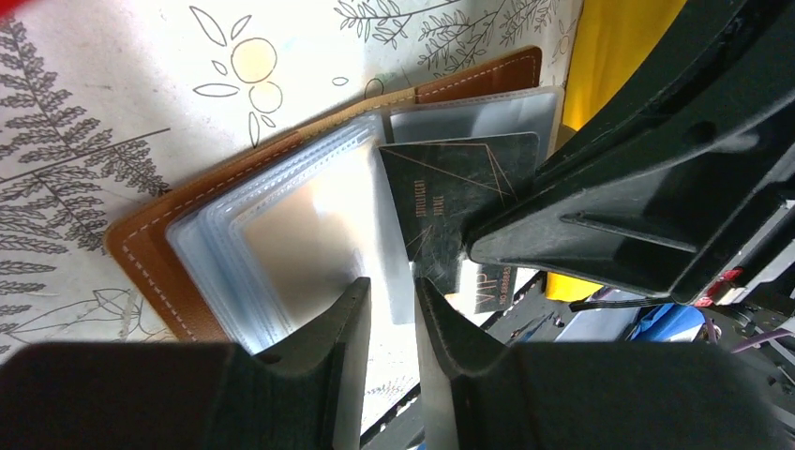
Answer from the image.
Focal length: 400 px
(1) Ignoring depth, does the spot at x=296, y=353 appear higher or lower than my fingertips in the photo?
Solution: The spot at x=296, y=353 is lower in the photo.
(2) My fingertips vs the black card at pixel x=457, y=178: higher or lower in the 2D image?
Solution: The fingertips are lower in the 2D image.
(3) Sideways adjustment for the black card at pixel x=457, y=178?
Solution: My estimate is 2.2 cm right.
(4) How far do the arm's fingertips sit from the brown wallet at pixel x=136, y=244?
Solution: 8.2 cm away.
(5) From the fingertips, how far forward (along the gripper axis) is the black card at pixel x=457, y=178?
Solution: 2.1 cm.
